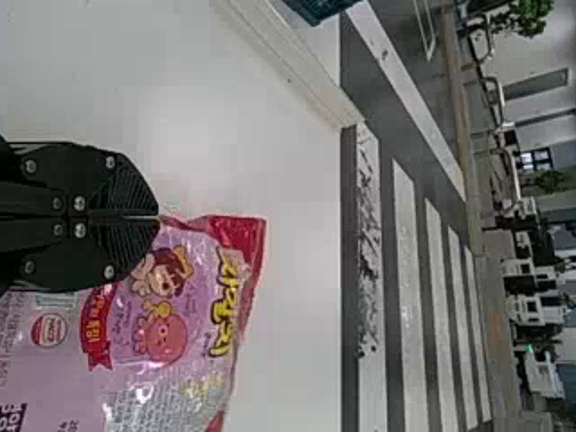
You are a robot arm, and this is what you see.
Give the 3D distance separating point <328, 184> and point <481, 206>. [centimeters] approx. 663.4 cm
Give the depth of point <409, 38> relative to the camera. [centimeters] approx. 465.3 cm
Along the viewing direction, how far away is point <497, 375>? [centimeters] approx. 580.9 cm
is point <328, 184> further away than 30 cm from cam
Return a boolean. true
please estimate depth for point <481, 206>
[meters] approx. 6.419 m
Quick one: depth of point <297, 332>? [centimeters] approx. 43.3 cm
